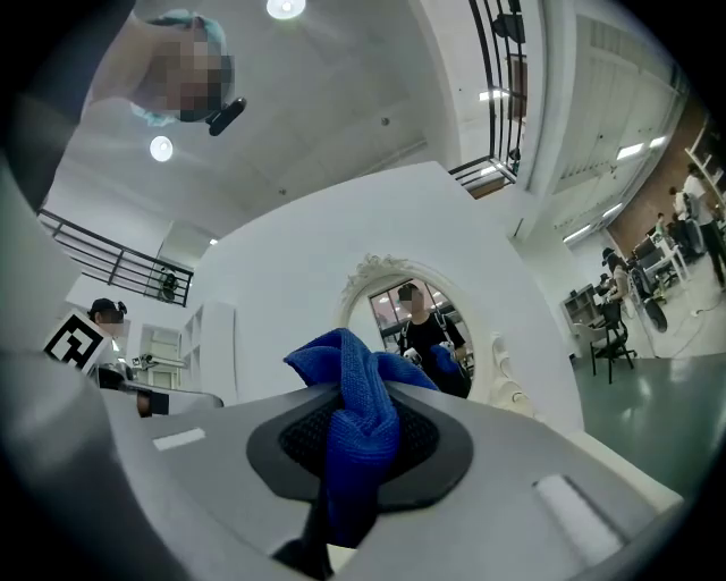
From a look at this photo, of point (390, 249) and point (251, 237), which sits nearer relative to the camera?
point (390, 249)

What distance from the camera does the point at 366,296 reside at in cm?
70.9

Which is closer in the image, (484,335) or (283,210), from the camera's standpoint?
(484,335)

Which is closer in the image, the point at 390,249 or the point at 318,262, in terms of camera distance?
the point at 390,249

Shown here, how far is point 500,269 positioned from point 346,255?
62.1 centimetres

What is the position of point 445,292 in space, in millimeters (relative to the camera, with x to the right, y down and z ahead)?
(263, -8, 512)

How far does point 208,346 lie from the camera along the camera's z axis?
913mm

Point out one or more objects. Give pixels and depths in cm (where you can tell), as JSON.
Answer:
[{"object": "mirror", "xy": [420, 323]}, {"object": "bunched blue cloth", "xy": [357, 410], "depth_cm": 7.6}]

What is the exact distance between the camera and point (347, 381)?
87mm

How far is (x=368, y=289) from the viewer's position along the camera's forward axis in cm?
70.7

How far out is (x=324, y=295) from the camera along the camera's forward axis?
77.1 cm

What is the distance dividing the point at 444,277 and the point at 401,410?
516 mm

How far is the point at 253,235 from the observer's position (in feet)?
4.641

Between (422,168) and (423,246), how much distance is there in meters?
0.504

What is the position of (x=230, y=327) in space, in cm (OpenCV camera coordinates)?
(-100.3, 25.1, 111.5)

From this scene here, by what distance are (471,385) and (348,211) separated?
3.074ft

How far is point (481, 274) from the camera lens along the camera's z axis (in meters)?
0.497

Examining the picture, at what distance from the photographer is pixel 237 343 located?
1064 mm
